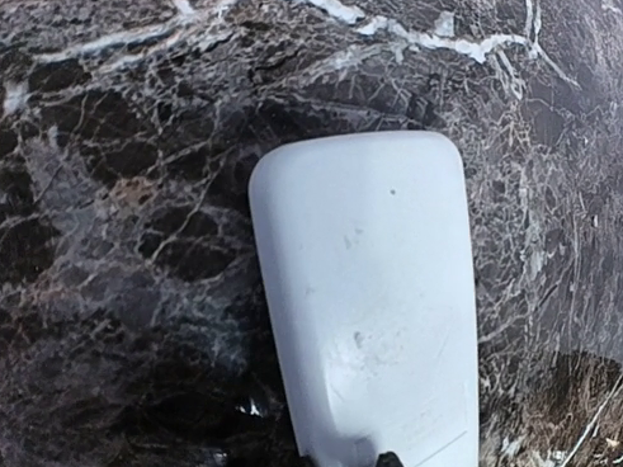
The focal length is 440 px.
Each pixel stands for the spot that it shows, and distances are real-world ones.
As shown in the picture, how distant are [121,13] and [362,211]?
65 mm

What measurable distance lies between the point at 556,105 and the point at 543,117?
0.01 m

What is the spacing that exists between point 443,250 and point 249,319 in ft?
0.16

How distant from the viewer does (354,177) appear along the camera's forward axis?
8.7 cm

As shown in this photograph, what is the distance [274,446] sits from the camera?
9.8cm

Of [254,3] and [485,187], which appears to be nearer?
[254,3]

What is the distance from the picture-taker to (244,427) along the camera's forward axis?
0.09 m

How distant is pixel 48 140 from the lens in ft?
0.23

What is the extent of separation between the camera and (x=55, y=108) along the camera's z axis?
7.1 centimetres

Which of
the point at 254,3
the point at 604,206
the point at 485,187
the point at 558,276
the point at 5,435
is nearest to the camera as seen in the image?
the point at 5,435

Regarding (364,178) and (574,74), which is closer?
(364,178)

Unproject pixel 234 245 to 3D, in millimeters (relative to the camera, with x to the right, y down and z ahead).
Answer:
(-16, 3, 92)

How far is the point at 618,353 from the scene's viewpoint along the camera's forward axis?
223mm

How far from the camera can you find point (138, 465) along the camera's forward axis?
80mm

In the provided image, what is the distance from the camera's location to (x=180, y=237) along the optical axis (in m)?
0.09

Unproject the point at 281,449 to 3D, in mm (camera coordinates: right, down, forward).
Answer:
(-8, 54, 99)

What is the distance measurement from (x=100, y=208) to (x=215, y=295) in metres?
0.03

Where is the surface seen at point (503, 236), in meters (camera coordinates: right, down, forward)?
(0.067, 0.001, 0.142)

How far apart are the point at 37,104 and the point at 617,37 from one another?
0.31m

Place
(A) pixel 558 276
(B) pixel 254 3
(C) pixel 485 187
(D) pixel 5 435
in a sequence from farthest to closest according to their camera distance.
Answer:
(A) pixel 558 276 → (C) pixel 485 187 → (B) pixel 254 3 → (D) pixel 5 435

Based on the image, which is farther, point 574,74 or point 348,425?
point 574,74

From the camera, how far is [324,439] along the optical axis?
0.09 meters

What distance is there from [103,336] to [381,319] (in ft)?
0.19
